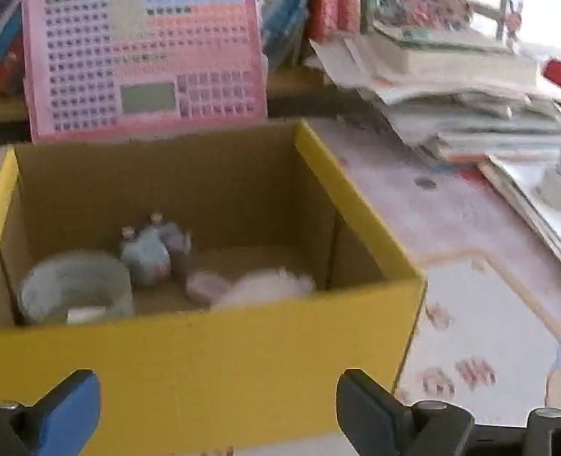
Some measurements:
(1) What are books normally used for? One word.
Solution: Reading
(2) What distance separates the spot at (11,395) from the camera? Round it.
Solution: 0.23 meters or so.
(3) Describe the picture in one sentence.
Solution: An open yellow box holding a few small items sits on a patterned surface, with a pink board with a grid behind it and a stack of papers and books to the right.
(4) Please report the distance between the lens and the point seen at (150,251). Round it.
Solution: Looks like 0.40 meters.
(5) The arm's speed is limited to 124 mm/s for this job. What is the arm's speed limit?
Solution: 124 mm/s
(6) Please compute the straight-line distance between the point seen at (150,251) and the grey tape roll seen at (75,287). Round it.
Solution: About 0.06 meters, straight-line.
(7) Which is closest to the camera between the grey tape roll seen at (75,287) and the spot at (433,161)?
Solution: The grey tape roll seen at (75,287).
